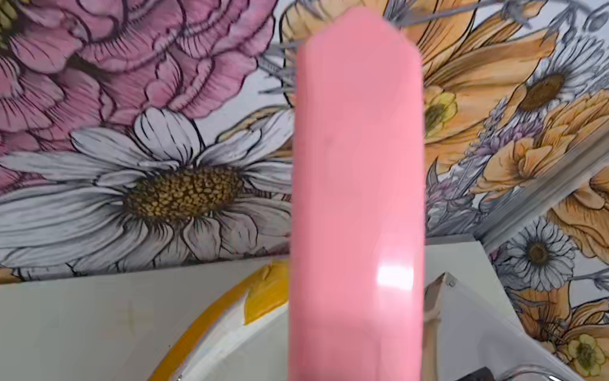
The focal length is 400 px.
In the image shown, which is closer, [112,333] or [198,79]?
[198,79]

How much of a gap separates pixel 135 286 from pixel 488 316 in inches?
14.93

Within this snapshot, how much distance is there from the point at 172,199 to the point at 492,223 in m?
0.578

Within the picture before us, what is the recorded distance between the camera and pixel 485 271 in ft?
2.225

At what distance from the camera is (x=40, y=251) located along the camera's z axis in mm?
398

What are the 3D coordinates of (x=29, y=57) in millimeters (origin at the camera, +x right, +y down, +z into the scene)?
(-156, -70, 256)

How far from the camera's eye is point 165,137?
33.1 cm

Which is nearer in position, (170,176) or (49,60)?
(49,60)

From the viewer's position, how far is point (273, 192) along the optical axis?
428mm

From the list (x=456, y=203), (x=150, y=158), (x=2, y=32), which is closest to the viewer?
(x=2, y=32)

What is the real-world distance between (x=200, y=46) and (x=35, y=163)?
150 mm

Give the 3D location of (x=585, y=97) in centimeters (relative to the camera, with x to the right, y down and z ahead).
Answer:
(35.8, -11.0, 47.6)

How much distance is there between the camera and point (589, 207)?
594mm

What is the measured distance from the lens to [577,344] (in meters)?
0.611

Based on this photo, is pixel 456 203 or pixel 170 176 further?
pixel 456 203

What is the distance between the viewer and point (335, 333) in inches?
3.06

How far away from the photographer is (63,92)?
27.8 centimetres

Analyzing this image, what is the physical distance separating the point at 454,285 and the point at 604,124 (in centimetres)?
36.8

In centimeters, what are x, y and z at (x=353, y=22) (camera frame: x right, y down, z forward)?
(1.0, -3.0, 7.9)

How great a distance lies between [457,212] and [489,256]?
0.608ft

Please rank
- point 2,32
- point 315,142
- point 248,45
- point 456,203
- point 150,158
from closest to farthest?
point 315,142, point 2,32, point 248,45, point 150,158, point 456,203

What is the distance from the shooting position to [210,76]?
29.7cm

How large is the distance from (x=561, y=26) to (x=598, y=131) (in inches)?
11.00
